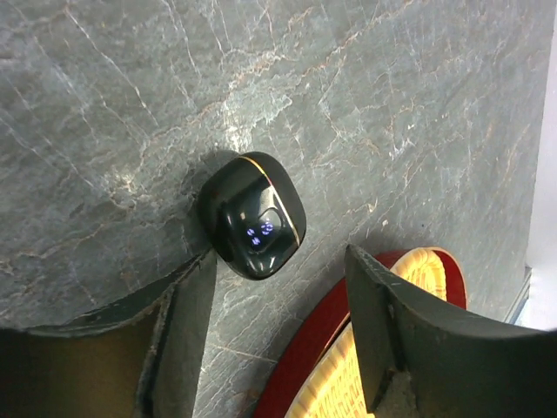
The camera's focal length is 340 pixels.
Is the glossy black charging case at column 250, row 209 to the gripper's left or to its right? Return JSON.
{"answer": "left"}
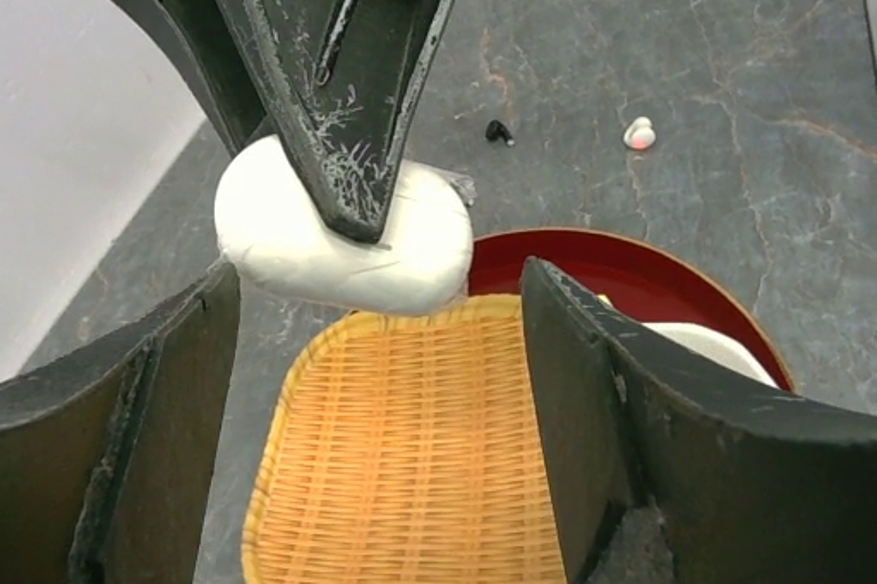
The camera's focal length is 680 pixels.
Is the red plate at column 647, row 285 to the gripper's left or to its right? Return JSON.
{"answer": "right"}
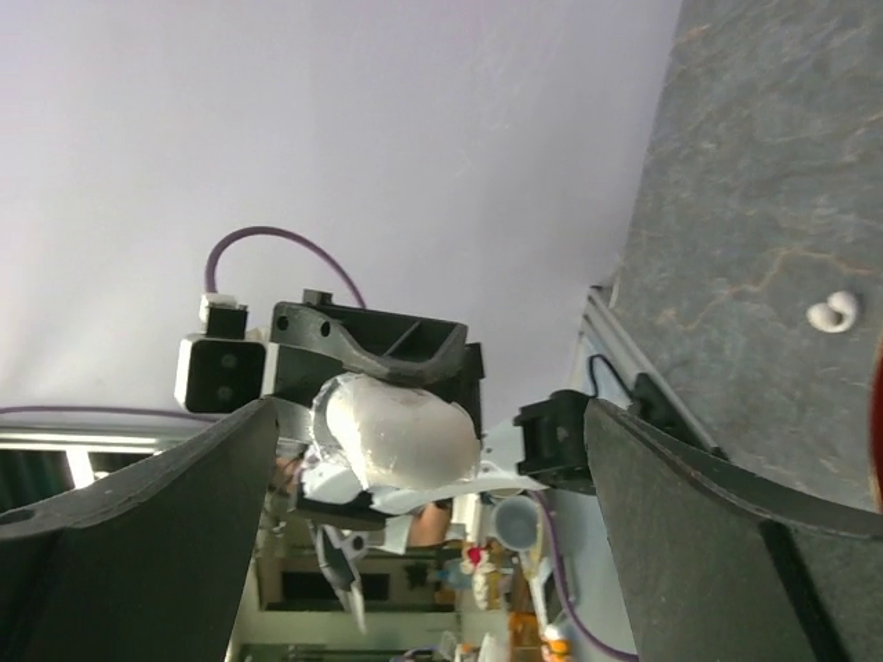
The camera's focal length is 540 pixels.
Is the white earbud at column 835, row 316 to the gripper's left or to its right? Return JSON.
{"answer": "right"}
